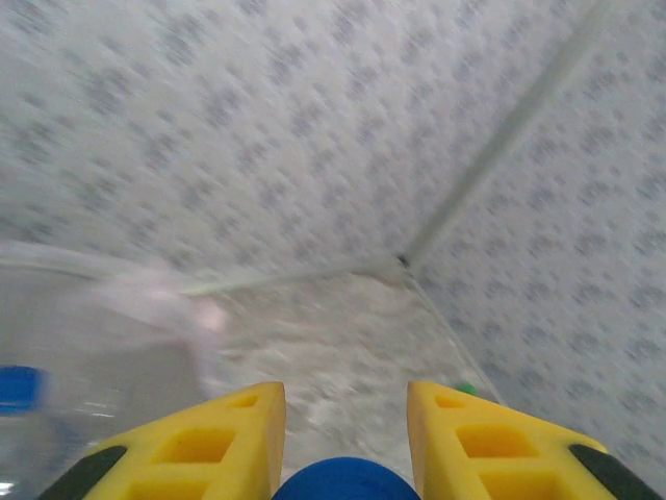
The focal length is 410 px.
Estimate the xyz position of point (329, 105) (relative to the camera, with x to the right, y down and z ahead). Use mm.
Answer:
(-11, -190, 535)

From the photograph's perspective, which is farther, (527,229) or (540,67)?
(527,229)

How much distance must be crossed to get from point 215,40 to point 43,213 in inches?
10.57

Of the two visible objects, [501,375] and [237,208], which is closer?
[237,208]

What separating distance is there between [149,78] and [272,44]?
0.429ft

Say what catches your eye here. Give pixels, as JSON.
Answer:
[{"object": "bin", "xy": [94, 354]}, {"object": "blue-capped bottle", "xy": [338, 481]}]

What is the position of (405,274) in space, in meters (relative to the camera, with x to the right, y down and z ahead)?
(0.150, 0.053, 0.913)

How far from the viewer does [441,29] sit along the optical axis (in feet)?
1.742

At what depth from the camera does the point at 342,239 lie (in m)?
0.798

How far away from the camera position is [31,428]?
0.251 meters

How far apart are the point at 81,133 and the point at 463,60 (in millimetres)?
506

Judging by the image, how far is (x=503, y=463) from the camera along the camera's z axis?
58 mm

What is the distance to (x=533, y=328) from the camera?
0.777 metres

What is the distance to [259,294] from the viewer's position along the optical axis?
2.245 feet

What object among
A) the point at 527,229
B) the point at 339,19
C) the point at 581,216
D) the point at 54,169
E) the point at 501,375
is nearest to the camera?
the point at 54,169

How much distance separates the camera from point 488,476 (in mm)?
56

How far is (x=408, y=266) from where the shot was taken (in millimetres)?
977

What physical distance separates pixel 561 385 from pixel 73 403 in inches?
30.31
